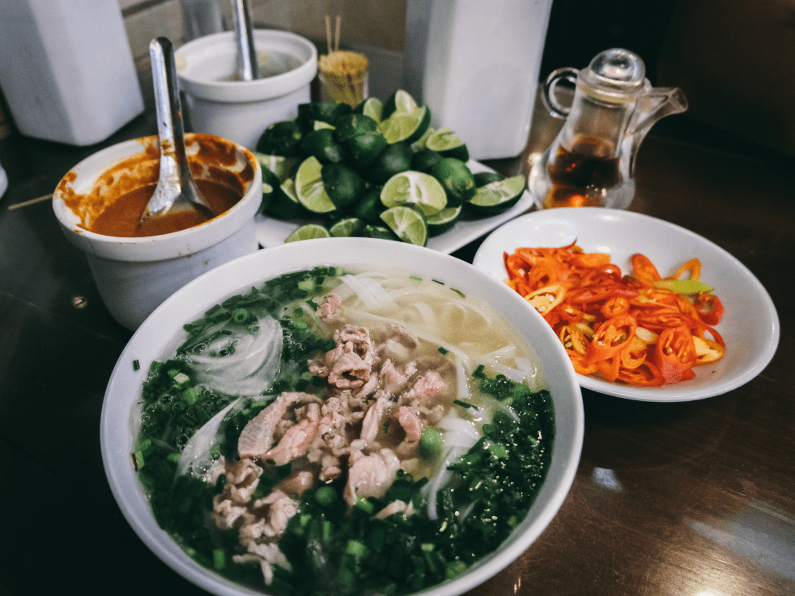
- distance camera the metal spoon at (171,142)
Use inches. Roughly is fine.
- That's 14 inches.
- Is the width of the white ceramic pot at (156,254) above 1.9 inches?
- yep
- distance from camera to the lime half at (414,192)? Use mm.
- Looks like 400 millimeters.
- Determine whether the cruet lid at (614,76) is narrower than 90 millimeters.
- yep
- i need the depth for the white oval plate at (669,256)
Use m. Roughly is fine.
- About 0.41 meters from the camera.
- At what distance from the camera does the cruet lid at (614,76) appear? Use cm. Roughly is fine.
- Its depth is about 39 centimeters.
